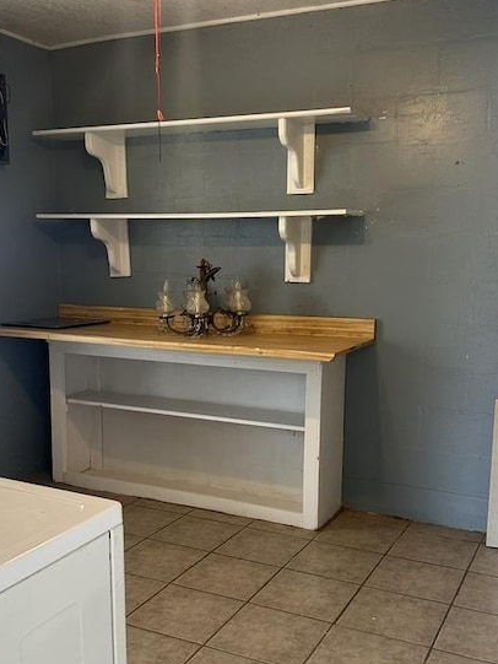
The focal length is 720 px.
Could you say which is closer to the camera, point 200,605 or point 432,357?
point 200,605

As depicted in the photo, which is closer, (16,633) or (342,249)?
(16,633)

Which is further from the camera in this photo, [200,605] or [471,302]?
[471,302]

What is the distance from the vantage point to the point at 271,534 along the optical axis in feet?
10.6

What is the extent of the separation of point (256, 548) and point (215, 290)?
4.34 feet

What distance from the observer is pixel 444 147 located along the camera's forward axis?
319 centimetres

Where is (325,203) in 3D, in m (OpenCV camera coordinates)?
(0.36, -0.60, 3.44)

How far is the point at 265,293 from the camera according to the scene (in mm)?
3610

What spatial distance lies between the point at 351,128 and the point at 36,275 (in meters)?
1.86

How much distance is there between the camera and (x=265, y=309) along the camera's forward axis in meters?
3.62

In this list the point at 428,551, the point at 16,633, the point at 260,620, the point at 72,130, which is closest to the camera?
the point at 16,633

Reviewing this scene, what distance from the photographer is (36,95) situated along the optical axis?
3.96 m

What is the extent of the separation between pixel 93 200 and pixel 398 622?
271 cm

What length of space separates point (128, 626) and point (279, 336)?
1505mm

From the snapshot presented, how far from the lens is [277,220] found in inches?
140

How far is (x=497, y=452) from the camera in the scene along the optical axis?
10.2 ft

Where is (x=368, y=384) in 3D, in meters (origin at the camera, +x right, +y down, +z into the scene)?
(0.57, 0.25, 3.44)

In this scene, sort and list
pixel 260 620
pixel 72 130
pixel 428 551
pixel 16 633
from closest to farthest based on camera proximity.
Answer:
1. pixel 16 633
2. pixel 260 620
3. pixel 428 551
4. pixel 72 130

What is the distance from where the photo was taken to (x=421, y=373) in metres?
3.32

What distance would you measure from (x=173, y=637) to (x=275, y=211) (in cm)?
199

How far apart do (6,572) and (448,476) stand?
8.85 ft

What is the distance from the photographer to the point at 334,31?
3.36 metres

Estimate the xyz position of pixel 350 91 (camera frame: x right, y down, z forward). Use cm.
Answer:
(46, -108, 336)
